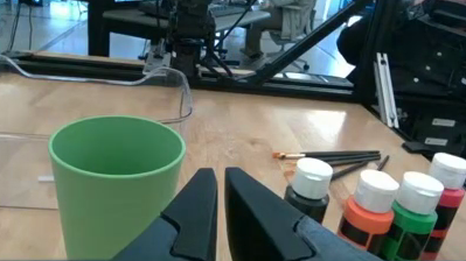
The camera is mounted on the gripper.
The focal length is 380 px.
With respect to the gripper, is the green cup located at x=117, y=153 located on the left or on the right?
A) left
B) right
A

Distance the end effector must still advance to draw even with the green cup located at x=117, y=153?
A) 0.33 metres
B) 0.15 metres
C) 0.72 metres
B

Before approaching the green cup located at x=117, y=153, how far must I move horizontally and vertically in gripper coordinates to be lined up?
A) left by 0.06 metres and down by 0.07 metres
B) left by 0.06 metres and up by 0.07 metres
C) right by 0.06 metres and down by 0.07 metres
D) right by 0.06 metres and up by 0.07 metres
A

